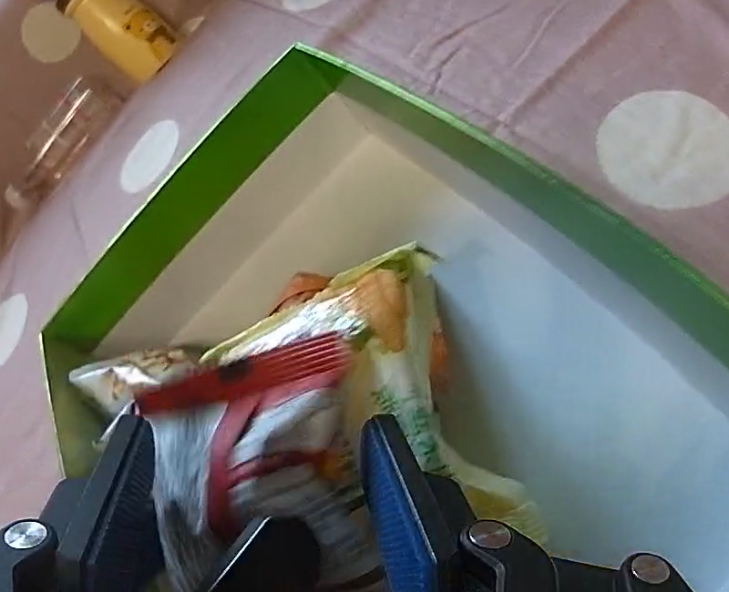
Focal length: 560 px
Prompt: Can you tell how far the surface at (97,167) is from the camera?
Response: About 46.1 centimeters.

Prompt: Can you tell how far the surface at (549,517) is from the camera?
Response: About 17.2 centimeters.

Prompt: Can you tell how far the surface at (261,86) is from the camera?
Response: About 25.0 centimeters.

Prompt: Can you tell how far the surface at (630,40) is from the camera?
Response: About 24.7 centimeters.

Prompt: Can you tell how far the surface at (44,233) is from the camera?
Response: About 46.4 centimeters.

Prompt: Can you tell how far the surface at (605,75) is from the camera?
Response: About 24.5 centimeters.

